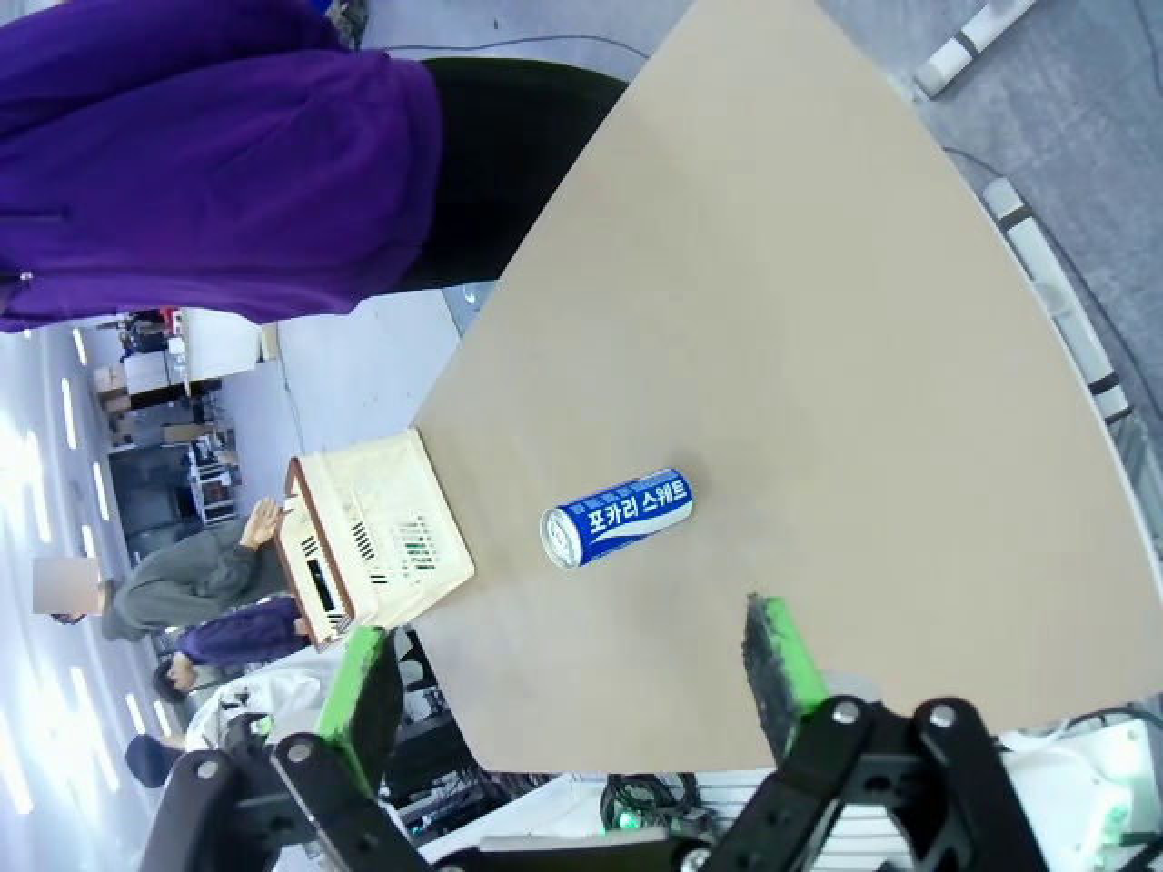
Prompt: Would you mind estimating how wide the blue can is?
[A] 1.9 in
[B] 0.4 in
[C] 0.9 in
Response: [A]

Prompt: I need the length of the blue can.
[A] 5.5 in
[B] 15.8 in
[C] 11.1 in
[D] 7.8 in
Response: [A]

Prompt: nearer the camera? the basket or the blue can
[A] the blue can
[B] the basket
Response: [A]

